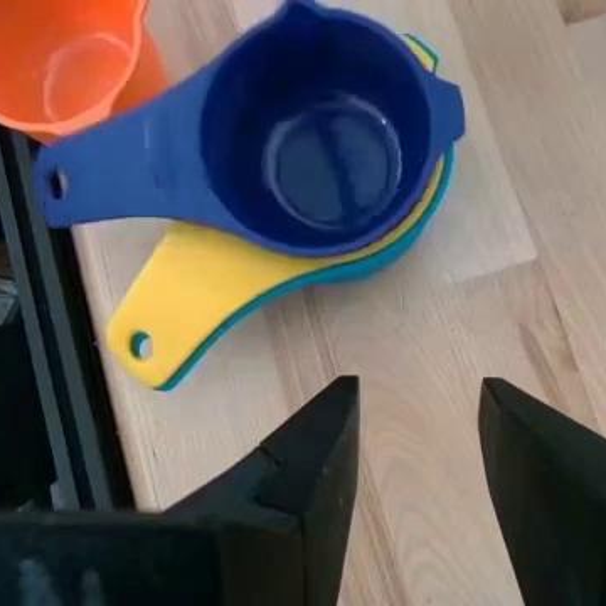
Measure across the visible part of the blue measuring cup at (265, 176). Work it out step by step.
Actual size ≈ 6.7 cm
Edge pixels: (201, 69), (314, 257)
Size in the image = sqrt((314 - 201)^2 + (257 - 69)^2) = 219 px
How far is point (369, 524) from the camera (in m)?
0.219
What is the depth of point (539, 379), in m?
0.224
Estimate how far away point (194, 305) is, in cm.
17.8
